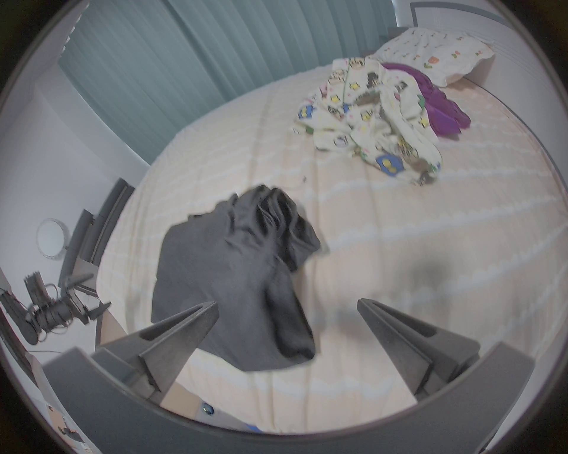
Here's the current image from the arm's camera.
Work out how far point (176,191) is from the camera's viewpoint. Approximately 43.6 cm
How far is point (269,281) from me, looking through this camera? Approximately 16.0 cm
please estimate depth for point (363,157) Approximately 21.2 cm
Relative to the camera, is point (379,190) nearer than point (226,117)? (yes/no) Yes
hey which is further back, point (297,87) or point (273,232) Point (297,87)
